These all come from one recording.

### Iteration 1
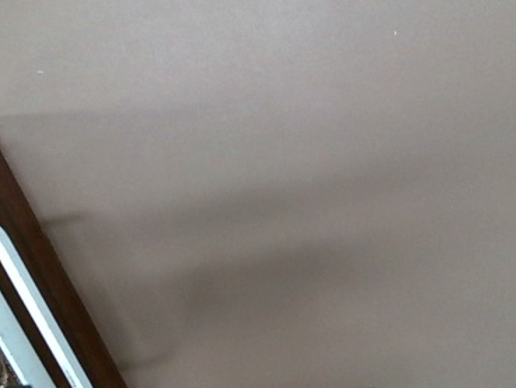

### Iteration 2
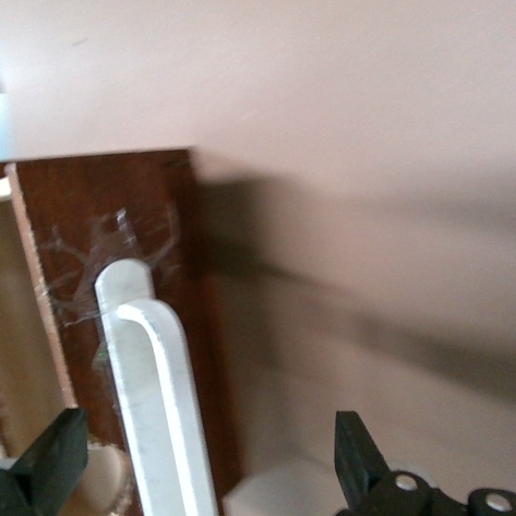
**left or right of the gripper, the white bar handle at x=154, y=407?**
left

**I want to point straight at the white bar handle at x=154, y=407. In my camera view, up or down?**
down

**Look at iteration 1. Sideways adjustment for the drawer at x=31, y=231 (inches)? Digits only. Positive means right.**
-7.1

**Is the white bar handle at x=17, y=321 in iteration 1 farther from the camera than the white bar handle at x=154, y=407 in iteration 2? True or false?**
true

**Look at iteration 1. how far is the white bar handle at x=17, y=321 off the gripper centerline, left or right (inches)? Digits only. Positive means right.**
-5.9

